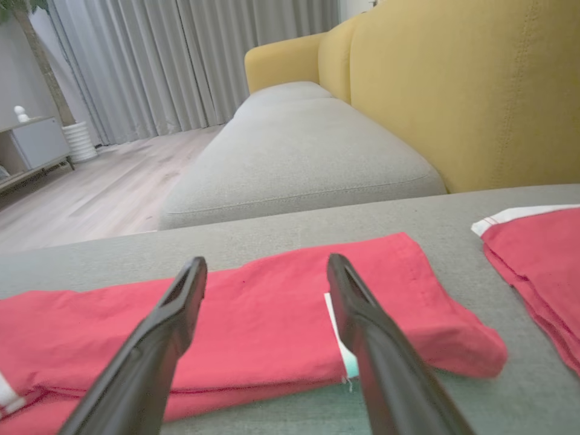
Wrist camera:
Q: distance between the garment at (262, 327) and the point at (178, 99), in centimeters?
Approximately 381.8 centimeters

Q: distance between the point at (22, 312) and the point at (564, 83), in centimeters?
Approximately 66.6 centimeters

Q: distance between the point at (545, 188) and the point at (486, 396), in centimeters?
Approximately 34.8 centimeters

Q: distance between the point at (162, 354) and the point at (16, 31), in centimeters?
Approximately 395.8 centimeters

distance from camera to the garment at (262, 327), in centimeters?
Approximately 19.0 centimeters

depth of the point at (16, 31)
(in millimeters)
Approximately 2562 millimeters

